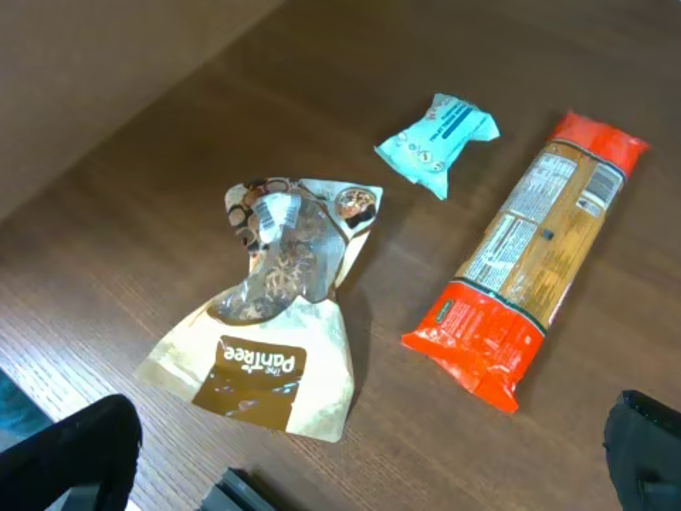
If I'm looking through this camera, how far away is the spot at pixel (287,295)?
378 mm
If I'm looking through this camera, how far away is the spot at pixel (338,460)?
339 mm
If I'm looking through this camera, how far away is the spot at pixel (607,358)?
349 mm
